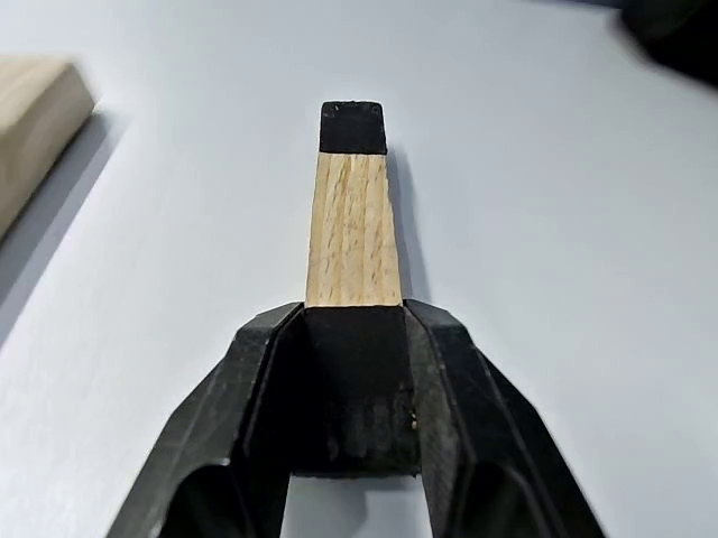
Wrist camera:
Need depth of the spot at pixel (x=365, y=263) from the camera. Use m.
0.101 metres or so.

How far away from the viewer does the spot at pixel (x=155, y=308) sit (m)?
That's 0.103 metres.

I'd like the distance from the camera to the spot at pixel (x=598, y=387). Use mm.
It's 104 millimetres away.

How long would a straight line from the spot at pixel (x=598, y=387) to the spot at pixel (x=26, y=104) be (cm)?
Estimated: 21.3 centimetres.

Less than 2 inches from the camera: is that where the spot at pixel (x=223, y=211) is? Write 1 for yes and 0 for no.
0

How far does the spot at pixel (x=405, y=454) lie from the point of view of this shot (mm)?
Looks like 79 millimetres.

